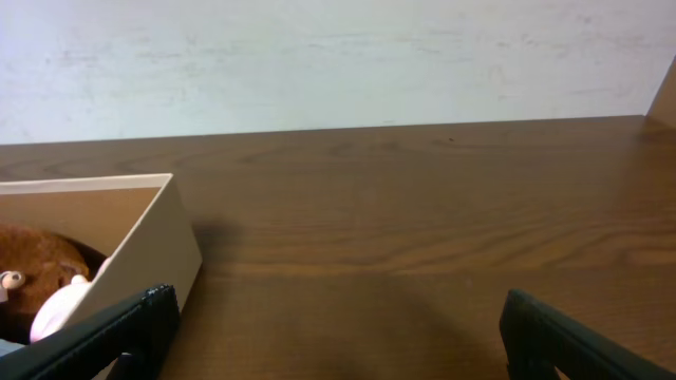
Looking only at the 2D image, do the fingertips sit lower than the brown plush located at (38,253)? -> Yes.
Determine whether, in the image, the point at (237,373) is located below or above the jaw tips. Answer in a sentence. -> In the image, the point at (237,373) is below the jaw tips.
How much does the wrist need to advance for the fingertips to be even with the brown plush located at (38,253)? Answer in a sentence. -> The approach-axis offset between the TCP and the brown plush located at (38,253) is 14.6 centimetres.
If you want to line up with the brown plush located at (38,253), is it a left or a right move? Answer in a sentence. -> Aligning the TCP with the brown plush located at (38,253) requires a shift to the left.
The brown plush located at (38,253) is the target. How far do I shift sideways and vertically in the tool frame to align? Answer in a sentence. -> To center the brown plush located at (38,253) on the tool axis, the gripper moves 23.2 centimetres left and 8.5 centimetres down.
